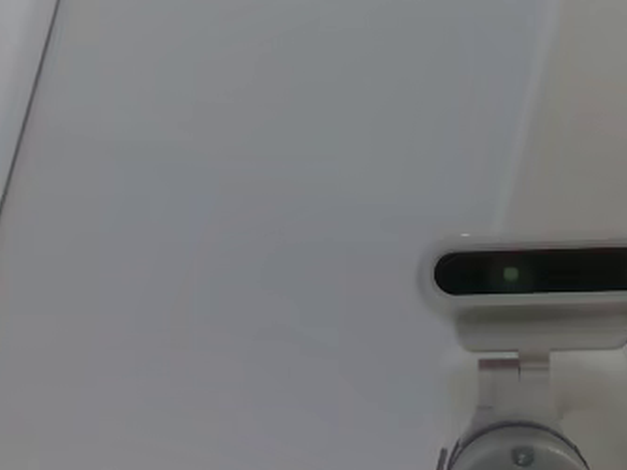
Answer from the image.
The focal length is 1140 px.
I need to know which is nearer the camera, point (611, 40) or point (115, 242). point (115, 242)
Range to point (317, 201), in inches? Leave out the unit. 34.6
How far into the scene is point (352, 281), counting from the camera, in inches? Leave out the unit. 34.3
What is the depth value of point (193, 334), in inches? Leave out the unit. 35.0
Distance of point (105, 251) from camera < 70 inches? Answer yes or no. yes
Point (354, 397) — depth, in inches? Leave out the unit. 34.3
